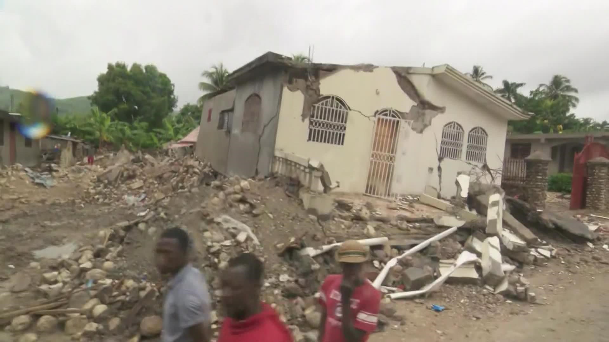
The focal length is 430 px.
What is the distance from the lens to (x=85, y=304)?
5344 mm

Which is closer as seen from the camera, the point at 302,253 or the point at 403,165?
the point at 302,253

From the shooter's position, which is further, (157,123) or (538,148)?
(157,123)

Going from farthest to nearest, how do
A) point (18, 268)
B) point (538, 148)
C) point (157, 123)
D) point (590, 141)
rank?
point (157, 123), point (538, 148), point (590, 141), point (18, 268)

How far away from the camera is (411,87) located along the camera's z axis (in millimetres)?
11422

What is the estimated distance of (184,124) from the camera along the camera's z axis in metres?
32.5

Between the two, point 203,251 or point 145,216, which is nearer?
point 203,251

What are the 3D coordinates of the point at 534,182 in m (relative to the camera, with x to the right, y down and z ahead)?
(7.61, 0.39, 14.07)

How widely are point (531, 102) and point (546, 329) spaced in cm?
3371

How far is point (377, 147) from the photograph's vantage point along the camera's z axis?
1119 cm

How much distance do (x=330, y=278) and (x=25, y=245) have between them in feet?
25.3

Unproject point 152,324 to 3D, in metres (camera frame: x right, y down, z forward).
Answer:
(-1.75, 1.76, 4.90)

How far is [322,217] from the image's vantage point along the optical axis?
796cm

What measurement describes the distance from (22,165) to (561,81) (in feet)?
135

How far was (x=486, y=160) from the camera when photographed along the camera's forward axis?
1280cm

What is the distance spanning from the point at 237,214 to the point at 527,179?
36.8 feet

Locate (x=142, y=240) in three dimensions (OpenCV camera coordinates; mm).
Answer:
(-2533, 1094, 6668)

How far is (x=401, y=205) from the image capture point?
33.6 feet

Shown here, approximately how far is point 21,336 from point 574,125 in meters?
37.3

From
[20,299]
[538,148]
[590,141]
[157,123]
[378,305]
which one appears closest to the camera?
[378,305]

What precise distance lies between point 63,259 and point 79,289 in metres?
1.20

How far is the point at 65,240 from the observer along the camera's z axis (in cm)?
857

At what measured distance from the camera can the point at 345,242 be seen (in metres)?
2.52
